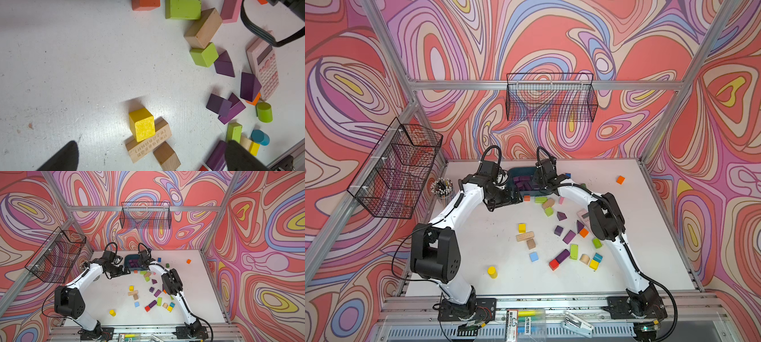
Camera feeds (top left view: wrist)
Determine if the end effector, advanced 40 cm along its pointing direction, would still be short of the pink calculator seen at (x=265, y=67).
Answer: no
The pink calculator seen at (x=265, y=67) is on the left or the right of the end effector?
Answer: Right.
